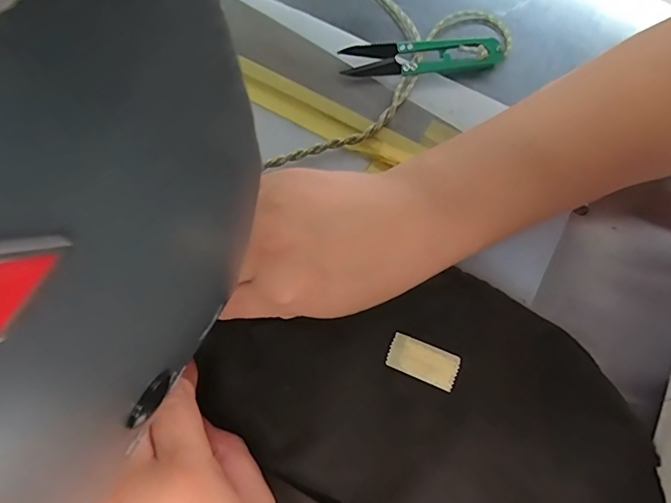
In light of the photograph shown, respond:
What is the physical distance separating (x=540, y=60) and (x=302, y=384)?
0.875ft

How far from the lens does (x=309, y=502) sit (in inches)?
8.33

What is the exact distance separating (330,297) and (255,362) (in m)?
0.06

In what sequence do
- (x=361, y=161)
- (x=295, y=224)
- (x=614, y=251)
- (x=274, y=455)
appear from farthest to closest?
(x=614, y=251) → (x=361, y=161) → (x=274, y=455) → (x=295, y=224)

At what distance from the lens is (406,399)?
0.23 metres

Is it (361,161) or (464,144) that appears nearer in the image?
(464,144)

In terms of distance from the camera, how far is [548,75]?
1.014 ft

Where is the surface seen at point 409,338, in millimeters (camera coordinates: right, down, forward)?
(39, 46, 240)

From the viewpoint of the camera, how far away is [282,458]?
219 mm

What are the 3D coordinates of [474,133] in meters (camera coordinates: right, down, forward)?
(0.070, -0.059, 0.226)

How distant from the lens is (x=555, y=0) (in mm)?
318

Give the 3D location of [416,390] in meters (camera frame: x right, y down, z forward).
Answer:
(0.041, 0.070, 0.230)

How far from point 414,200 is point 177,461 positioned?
146 mm

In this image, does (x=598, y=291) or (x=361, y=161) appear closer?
(x=361, y=161)

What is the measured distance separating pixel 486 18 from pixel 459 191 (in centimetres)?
17.7

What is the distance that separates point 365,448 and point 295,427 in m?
0.04

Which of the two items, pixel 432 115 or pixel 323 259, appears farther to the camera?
pixel 432 115

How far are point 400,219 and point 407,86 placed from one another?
124mm

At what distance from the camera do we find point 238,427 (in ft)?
0.73

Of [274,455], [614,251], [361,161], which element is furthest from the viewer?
[614,251]

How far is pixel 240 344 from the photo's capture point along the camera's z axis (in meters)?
0.23

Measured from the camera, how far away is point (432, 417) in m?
0.22

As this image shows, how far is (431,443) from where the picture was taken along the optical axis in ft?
0.72
